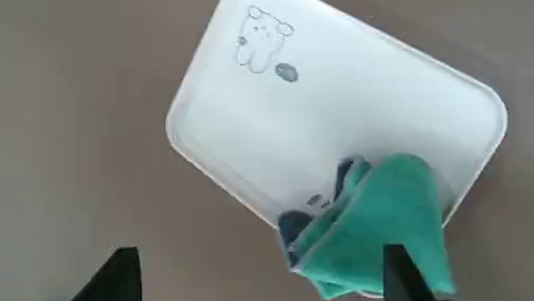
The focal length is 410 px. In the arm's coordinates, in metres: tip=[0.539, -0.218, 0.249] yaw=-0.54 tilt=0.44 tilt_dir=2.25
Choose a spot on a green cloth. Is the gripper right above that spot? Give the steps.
Green cloth: at (387, 202)
Where the gripper would land: (383, 172)
Gap right in the image: about 0.004 m
Gap up in the image: about -0.024 m
Image right, in the arm's axes = (cos(yaw), sin(yaw)) = (cos(-0.54), sin(-0.54)) = (0.858, -0.514)
Image up, in the arm's axes = (-sin(yaw), cos(yaw)) = (0.514, 0.858)
Move = gap right * image right + gap up * image up = 0.004 * (0.858, -0.514) + (-0.024) * (0.514, 0.858) = (-0.009, -0.023) m
New position = tip + move = (0.539, -0.218) + (-0.009, -0.023) = (0.530, -0.241) m
Length of the move = sqrt((-0.009)^2 + (-0.023)^2) = 0.025 m
Lined up (within 0.02 m)? 0.025 >= 0.02, so no
